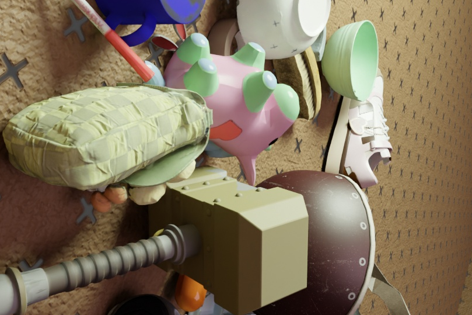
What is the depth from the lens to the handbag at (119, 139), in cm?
49.7
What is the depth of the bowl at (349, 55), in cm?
100.2
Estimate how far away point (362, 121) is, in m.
1.024
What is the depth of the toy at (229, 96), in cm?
63.3
